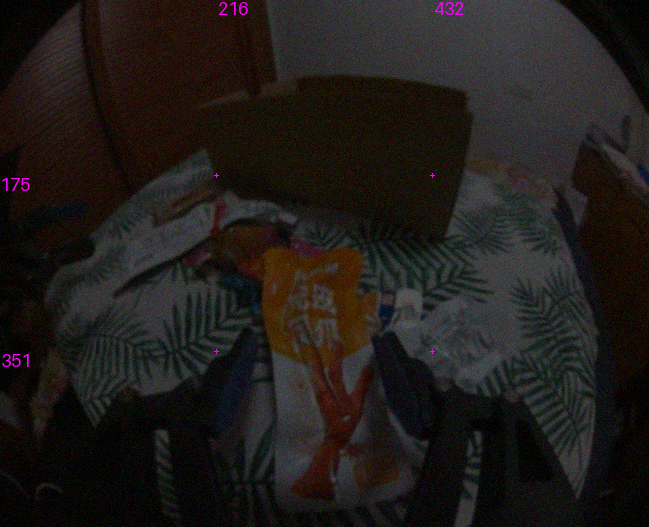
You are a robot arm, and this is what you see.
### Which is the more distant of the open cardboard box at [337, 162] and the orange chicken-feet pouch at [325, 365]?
The open cardboard box.

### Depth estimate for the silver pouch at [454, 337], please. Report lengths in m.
0.134 meters.

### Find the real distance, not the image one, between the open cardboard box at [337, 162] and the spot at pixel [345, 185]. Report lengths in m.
0.025 meters.

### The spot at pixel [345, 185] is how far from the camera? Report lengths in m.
0.232 meters.

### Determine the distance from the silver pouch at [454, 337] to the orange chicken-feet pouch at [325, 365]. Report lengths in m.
0.081 meters.

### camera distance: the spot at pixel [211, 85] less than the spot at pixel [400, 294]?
No.

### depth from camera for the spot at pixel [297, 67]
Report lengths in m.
1.591 meters.

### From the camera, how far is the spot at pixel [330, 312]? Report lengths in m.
0.146 meters.

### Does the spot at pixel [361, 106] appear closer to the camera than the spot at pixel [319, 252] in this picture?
Yes.

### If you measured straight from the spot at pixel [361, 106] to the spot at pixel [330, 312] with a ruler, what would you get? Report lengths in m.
0.155 meters.

